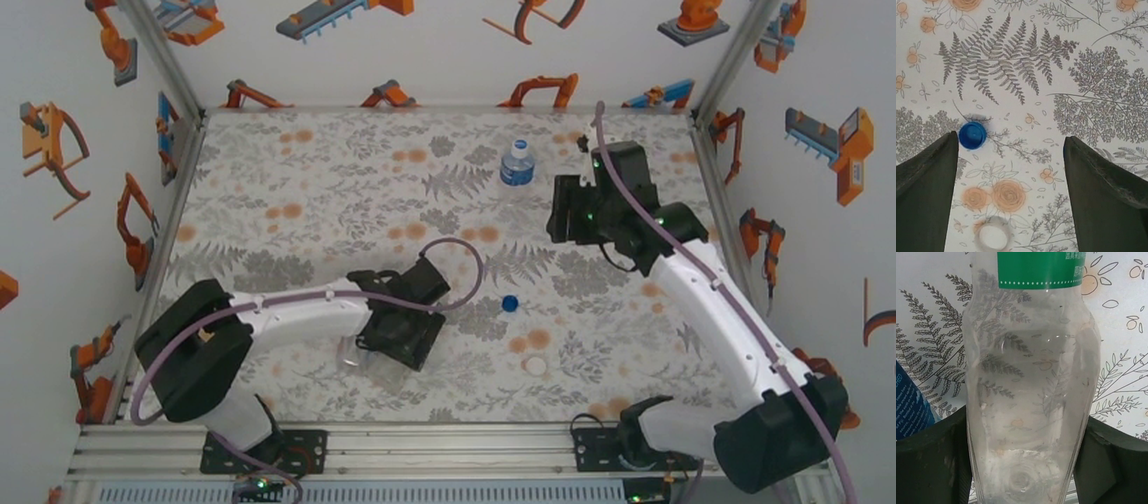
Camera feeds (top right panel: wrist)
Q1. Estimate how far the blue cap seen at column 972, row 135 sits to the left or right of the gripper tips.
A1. 2 inches to the left

